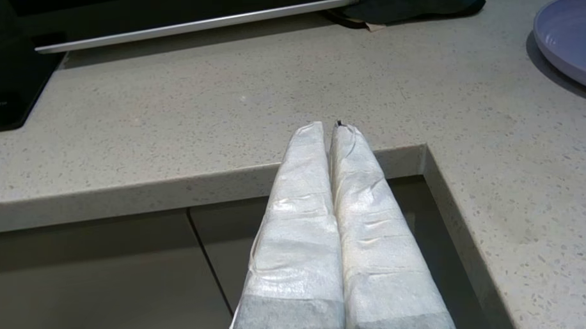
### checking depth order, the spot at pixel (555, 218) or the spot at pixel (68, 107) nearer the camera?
The spot at pixel (555, 218)

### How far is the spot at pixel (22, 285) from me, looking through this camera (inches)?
18 in

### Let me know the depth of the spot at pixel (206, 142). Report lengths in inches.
15 in

